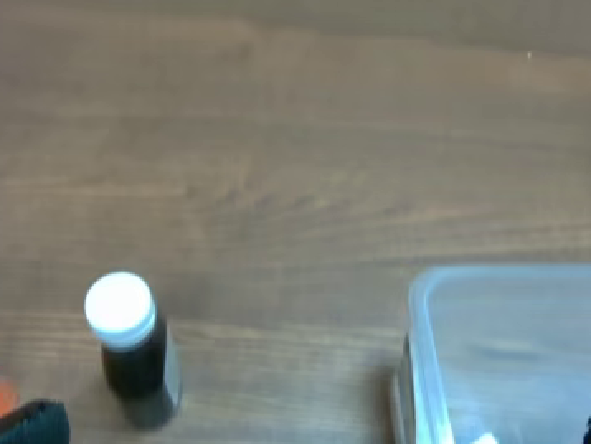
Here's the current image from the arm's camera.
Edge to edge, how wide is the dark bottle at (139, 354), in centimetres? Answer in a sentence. To grasp the dark bottle at (139, 354), the gripper must open about 3.5 centimetres.
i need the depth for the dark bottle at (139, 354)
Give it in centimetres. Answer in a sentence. The camera sees the dark bottle at (139, 354) at a depth of 26.1 centimetres.
